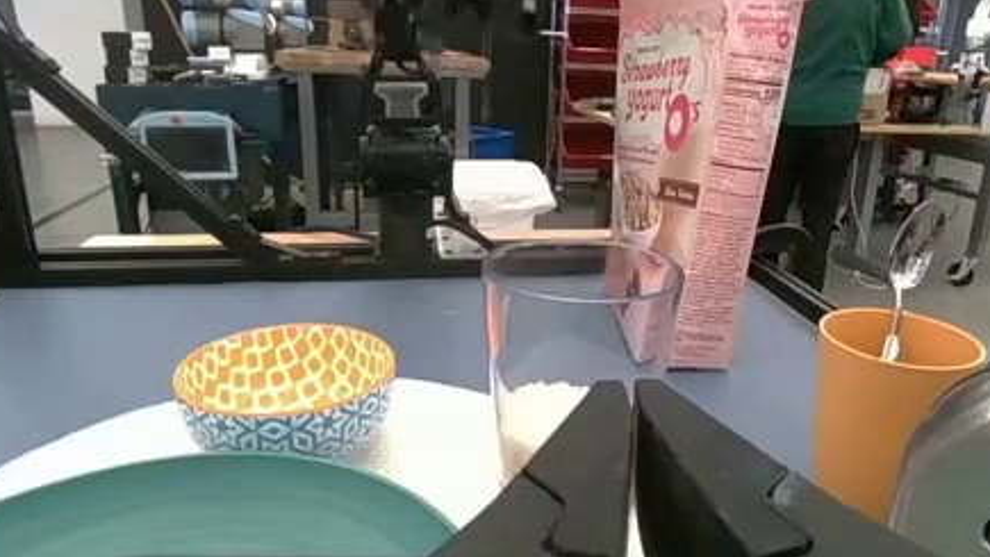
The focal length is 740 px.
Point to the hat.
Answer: The camera can't see the hat from here.
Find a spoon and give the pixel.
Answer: (x=913, y=253)
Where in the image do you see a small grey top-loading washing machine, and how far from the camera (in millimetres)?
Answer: I don't see the small grey top-loading washing machine anywhere in the frame.
